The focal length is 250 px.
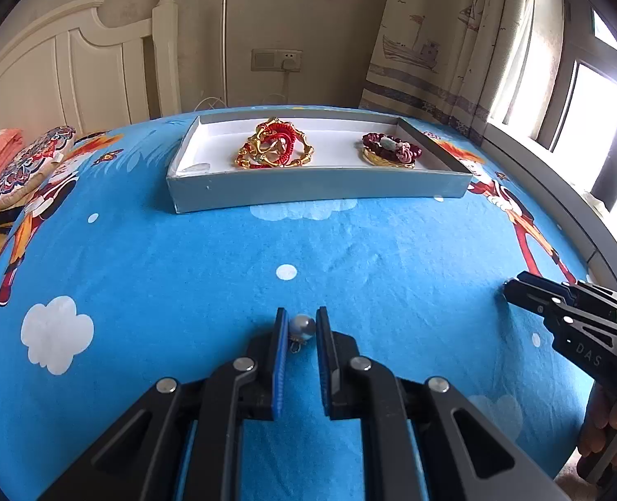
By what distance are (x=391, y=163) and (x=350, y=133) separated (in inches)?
4.26

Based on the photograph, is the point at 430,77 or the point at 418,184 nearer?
the point at 418,184

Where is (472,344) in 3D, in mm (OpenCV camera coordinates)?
(105, 59, 128)

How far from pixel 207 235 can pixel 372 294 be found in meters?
0.119

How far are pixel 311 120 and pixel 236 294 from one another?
269 mm

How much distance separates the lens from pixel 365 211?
20.5 centimetres

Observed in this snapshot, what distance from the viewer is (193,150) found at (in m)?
0.239

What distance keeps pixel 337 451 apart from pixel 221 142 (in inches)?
12.32

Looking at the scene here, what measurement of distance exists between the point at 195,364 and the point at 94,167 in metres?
0.306

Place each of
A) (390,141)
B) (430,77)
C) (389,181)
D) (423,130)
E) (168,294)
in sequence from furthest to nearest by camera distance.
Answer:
(430,77) > (423,130) > (390,141) > (389,181) > (168,294)

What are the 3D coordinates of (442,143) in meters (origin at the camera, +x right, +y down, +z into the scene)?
(0.242, -0.192, 0.381)

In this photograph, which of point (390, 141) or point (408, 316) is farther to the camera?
point (390, 141)

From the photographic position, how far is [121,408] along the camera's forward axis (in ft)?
0.272

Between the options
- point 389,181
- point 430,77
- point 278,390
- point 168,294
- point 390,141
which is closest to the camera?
point 278,390

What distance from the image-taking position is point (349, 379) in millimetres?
72

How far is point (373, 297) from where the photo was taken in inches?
5.83

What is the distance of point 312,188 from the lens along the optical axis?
0.196 metres

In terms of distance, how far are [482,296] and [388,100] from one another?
0.641 meters

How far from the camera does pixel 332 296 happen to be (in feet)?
0.480

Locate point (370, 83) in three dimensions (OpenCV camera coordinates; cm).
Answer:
(18.7, -50.1, 62.2)

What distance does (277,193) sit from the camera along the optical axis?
192 millimetres

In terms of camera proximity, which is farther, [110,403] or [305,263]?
[305,263]

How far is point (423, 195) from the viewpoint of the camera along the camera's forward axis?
0.230 m
